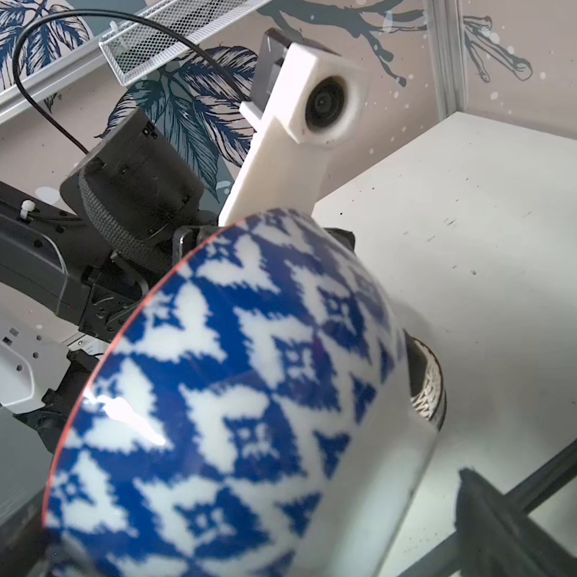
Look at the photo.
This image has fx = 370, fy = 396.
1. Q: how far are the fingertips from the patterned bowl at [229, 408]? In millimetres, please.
About 42 millimetres
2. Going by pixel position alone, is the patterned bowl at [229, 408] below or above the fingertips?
Above
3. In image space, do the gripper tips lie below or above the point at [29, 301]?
Below
